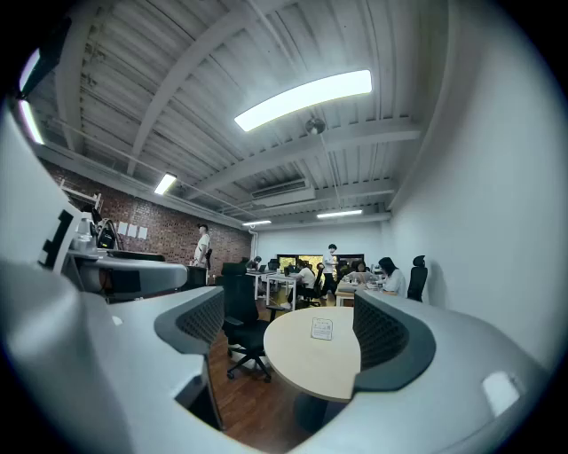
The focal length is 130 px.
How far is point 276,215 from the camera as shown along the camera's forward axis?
5486mm

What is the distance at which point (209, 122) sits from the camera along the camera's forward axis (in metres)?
1.470

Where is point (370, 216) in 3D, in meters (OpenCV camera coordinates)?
(2.507, -0.274, 3.543)

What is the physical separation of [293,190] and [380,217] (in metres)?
2.721

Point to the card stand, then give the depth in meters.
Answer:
[321,328], 0.636 meters

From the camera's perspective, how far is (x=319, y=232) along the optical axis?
490.1cm

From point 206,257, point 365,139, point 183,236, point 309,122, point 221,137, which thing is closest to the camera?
point 309,122

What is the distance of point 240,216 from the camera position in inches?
217.09

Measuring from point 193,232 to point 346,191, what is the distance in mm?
4625

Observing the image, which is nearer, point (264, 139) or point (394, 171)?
point (264, 139)

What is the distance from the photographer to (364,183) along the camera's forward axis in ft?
8.970

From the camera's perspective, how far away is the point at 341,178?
275.5 cm

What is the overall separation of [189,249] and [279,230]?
3.466 meters

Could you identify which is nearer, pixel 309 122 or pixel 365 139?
pixel 309 122

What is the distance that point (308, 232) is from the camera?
511.4cm

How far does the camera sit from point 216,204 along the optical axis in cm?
424.9

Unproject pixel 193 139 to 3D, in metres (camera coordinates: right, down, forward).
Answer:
(-1.483, -1.414, 1.721)

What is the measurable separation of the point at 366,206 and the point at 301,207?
217.0 cm
